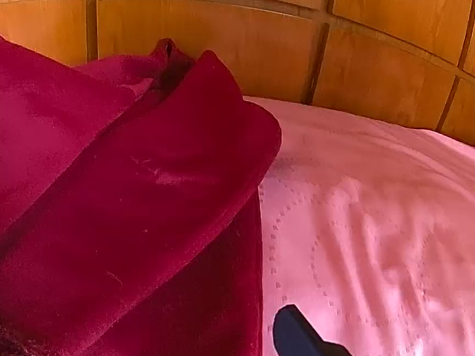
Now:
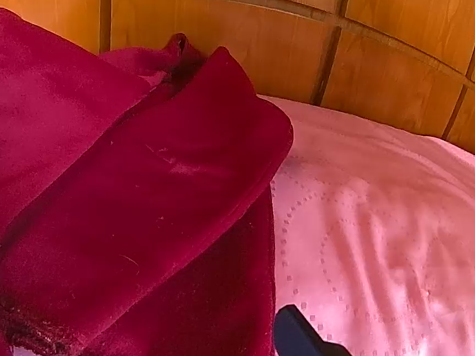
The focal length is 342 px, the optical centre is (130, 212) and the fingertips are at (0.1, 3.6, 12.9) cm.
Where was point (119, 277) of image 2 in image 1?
[102, 292]
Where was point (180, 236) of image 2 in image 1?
[164, 248]
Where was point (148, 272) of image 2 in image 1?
[132, 286]
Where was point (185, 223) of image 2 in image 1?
[169, 235]
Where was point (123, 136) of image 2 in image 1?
[107, 148]
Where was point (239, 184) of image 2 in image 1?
[225, 191]
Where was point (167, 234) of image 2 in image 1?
[151, 247]
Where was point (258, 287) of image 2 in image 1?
[244, 297]
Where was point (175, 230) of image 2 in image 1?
[159, 242]
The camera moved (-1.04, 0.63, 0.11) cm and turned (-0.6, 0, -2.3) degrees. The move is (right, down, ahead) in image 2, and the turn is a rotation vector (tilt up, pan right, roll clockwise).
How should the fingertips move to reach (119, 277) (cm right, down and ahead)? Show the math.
Same point in image 1: (102, 292)
Lens distortion: small
Without the rotation = (102, 292) rotated by (0.6, 0, 2.3) degrees = (99, 287)
Parallax in x = 99 - 119 = -20 px
Pixels from centre = 99 - 130 = -31 px
Depth = (focal length * move right - pixels from centre * move ahead) / parallax = (342 * (-1.04) - (-31) * 0.11) / (-20) = (-355.68 - (-3.41)) / (-20) = -352.27 / (-20) = 17.6 cm
Right of the camera = (x - centre x) * depth / focal length = (119 - 130) * 17.6 / 342 = -0.6 cm
Down from the camera = (y - centre y) * depth / focal length = (277 - 212) * 17.6 / 342 = 3.3 cm
From the fingertips = (right, down, depth) - fingertips = (-0.6, 3.3, 17.6) - (0.1, 3.6, 12.9) = (-0.7, -0.3, 4.7) cm
Is that point where the fingertips would close? no
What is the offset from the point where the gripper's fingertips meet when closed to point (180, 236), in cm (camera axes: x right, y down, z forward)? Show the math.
Same point in image 1: (164, 248)
Lens distortion: small
Without the rotation = (164, 248) rotated by (0.6, 0, 2.3) degrees = (163, 246)
Parallax in x = 163 - 180 = -17 px
Pixels from centre = 163 - 130 = 33 px
Depth = (focal length * move right - pixels from centre * move ahead) / parallax = (342 * (-1.04) - 33 * 0.11) / (-17) = (-355.68 - 3.63) / (-17) = -359.31 / (-17) = 21.1 cm
Right of the camera = (x - centre x) * depth / focal length = (180 - 130) * 21.1 / 342 = 3.1 cm
Down from the camera = (y - centre y) * depth / focal length = (236 - 212) * 21.1 / 342 = 1.5 cm
From the fingertips = (right, down, depth) - fingertips = (3.1, 1.5, 21.1) - (0.1, 3.6, 12.9) = (3.0, -2.1, 8.2) cm
Is that point where the fingertips would close? no
